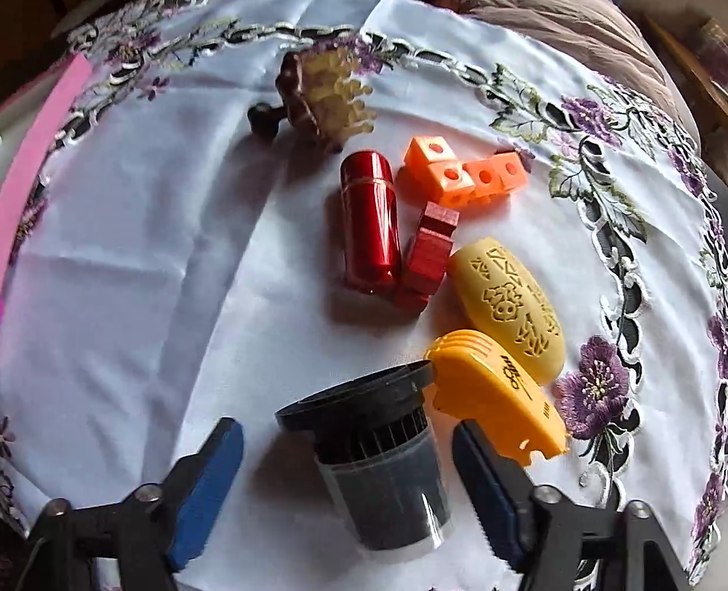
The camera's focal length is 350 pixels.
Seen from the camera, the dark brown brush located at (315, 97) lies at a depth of 147 millimeters.
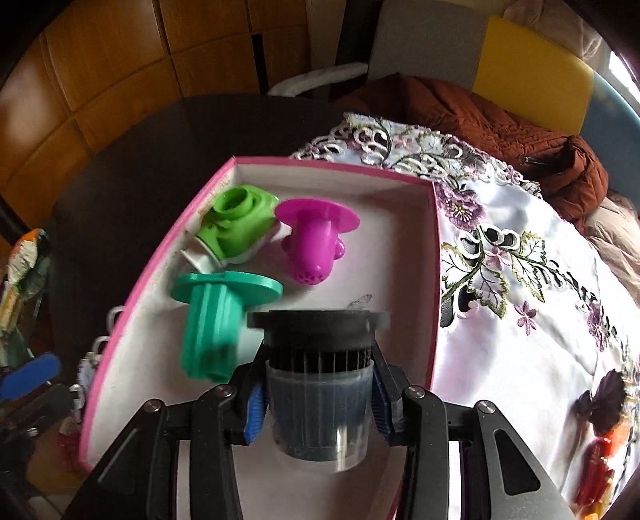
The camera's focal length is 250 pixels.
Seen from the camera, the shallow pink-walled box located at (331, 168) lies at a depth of 195 millimeters.
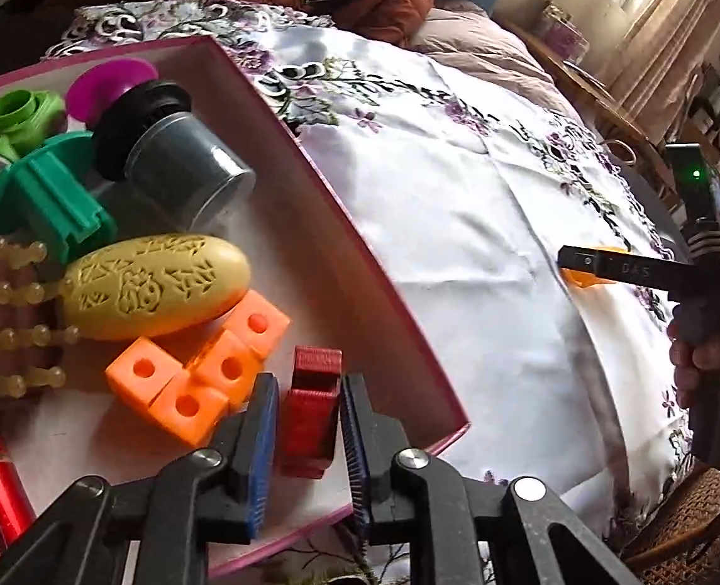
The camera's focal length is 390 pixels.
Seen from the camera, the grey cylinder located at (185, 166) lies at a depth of 136 millimeters.
